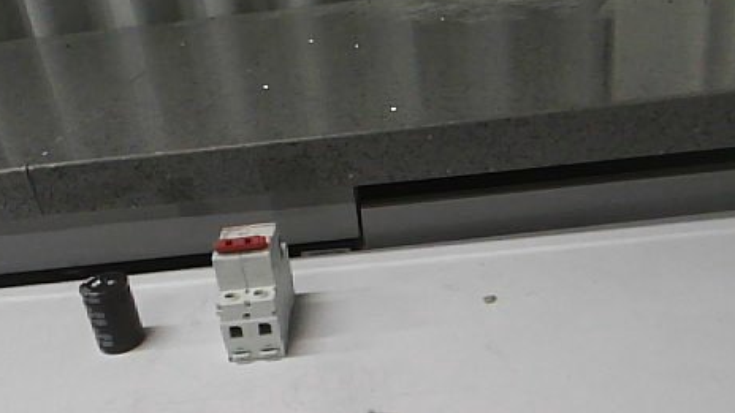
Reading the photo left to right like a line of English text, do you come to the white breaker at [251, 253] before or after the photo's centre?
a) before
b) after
a)
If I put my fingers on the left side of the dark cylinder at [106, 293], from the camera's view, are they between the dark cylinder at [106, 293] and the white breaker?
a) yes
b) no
b)
